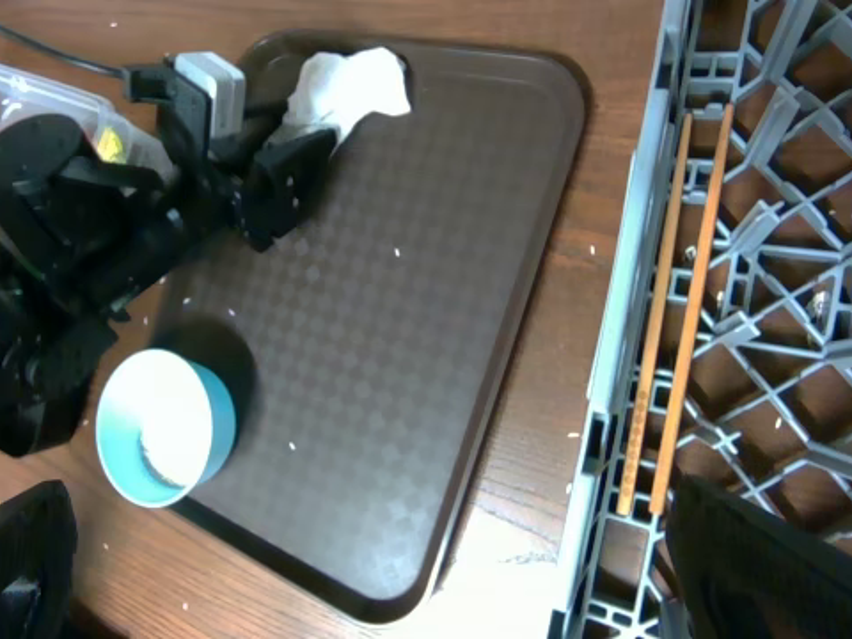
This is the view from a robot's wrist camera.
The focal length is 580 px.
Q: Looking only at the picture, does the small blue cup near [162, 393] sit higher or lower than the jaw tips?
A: higher
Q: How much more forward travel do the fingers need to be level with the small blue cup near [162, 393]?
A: about 13.2 inches
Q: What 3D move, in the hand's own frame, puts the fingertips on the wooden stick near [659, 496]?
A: 1.8 inches to the right, 0.3 inches up, 0.1 inches back
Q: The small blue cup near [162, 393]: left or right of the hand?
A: left
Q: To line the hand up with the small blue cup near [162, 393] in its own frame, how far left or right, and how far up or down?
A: 7.1 inches to the left, 7.3 inches down
